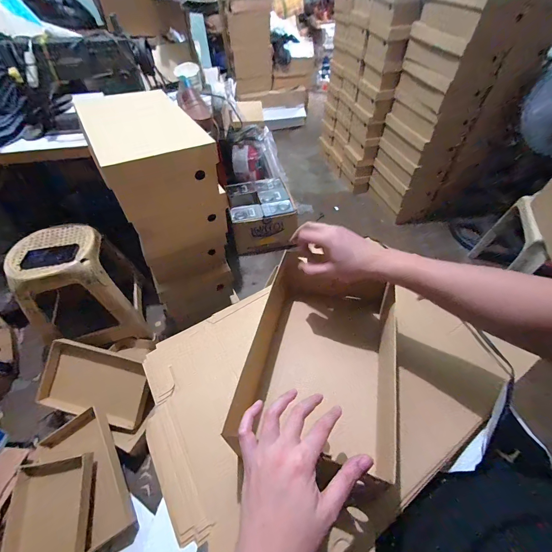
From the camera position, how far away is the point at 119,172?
51.1 cm

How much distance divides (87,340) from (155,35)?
1.173m

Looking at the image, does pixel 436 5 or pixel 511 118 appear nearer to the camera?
pixel 436 5

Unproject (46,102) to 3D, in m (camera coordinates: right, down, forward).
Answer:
(-0.730, -0.550, 0.896)

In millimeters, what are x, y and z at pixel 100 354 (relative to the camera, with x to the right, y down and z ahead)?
(-626, 277, 1011)

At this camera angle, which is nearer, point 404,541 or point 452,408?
point 404,541

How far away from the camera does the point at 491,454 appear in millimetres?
422

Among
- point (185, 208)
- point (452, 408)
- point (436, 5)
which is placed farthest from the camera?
point (436, 5)

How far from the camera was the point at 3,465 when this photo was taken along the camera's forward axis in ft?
2.749

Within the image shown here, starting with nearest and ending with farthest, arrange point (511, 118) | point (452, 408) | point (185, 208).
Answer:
point (452, 408) < point (185, 208) < point (511, 118)

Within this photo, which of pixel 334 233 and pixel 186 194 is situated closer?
pixel 334 233

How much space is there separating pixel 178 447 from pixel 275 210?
3.737 ft

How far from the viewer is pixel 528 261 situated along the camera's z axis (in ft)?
3.357

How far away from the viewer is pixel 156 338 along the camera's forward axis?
3.966ft

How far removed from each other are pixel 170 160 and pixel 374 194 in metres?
1.438

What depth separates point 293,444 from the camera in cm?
30.9

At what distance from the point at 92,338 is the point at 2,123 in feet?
2.395

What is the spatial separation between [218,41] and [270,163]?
1.117 meters

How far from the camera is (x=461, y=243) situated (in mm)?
1476

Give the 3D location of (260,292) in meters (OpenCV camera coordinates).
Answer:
(-0.032, 0.035, 0.598)

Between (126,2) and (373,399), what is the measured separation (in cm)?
146.3

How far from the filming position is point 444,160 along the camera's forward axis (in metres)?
1.387

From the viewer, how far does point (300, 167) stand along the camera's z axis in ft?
6.099
